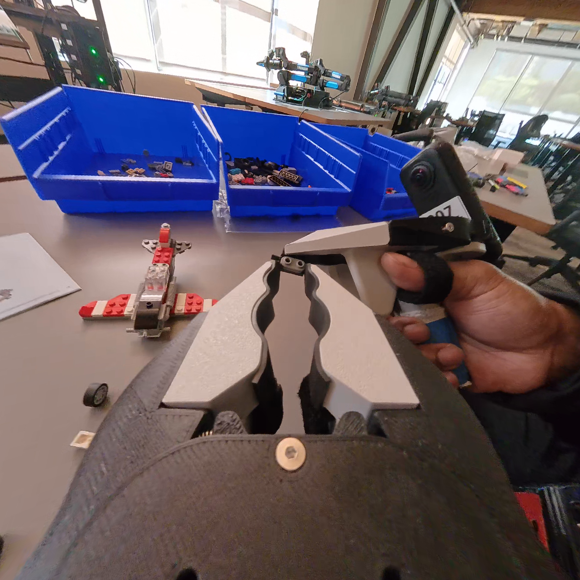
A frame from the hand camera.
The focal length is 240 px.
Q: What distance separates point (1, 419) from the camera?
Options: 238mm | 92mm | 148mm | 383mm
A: 148mm
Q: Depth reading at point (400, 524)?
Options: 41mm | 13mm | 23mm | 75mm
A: 41mm
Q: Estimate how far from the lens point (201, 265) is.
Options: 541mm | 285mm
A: 285mm
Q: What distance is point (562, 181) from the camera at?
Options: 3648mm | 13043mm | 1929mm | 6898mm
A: 3648mm
